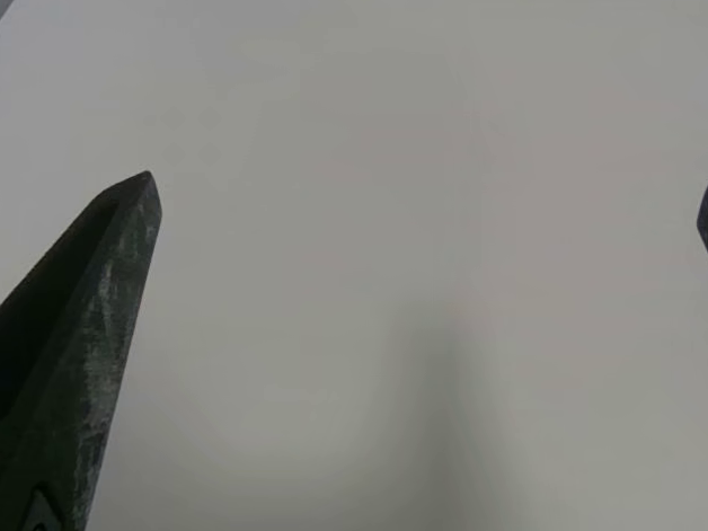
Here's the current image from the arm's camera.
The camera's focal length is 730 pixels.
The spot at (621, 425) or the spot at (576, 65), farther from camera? spot at (576, 65)
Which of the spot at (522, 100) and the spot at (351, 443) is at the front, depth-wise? spot at (351, 443)
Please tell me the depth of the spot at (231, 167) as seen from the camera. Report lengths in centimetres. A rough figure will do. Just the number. 26
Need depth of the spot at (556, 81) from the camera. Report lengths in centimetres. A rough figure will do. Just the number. 27
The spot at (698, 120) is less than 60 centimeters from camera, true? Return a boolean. True
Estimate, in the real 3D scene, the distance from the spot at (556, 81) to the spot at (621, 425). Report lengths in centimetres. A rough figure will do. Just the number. 14
